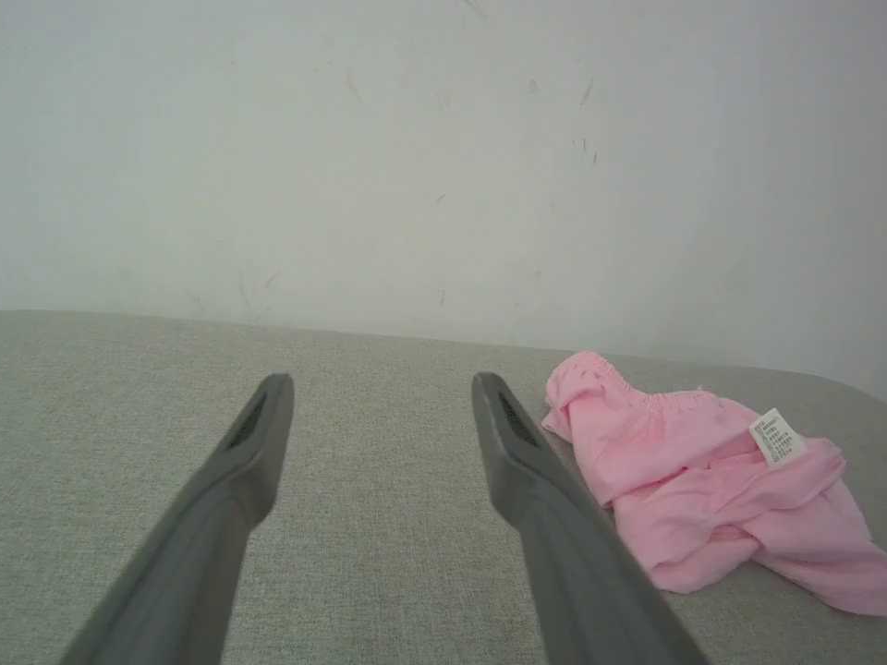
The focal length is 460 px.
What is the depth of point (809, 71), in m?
0.541
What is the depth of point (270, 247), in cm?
58.2
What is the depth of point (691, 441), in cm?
25.5
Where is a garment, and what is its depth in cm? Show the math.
Position in the image: (697, 481)
Edges: (690, 592), (751, 410)
Span in pixels = sqrt((751 - 690)^2 + (592 - 410)^2) = 192 px
Actual span: about 10.7 cm
Depth = focal length * actual span / span in pixels = 460 * 10.7 / 192 = 25.6 cm
